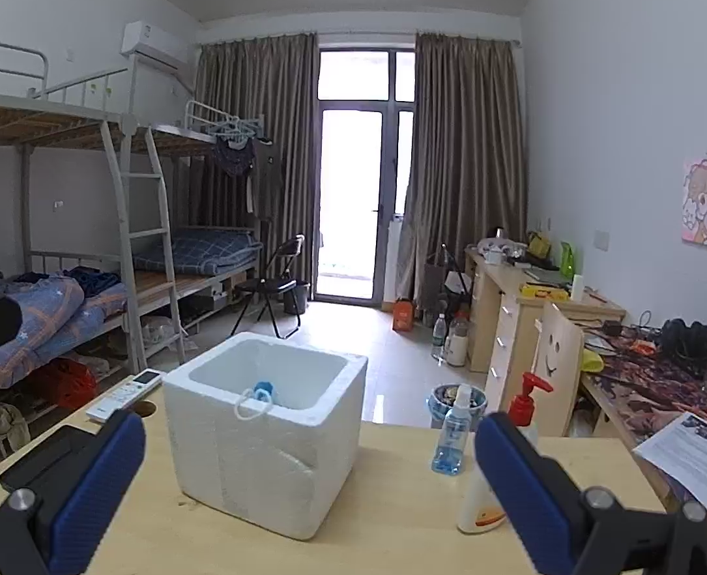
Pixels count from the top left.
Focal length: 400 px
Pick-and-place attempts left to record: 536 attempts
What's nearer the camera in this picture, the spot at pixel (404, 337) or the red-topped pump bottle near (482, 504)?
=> the red-topped pump bottle near (482, 504)
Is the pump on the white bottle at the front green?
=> No, the pump is red.
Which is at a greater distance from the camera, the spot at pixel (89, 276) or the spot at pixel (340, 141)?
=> the spot at pixel (340, 141)
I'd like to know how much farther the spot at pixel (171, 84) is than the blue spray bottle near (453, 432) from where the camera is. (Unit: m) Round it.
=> 2.8 m
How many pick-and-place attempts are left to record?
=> There are 536 attempts left to record.
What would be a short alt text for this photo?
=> White foam box on a desk near bunk beds
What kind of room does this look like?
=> A dorm room
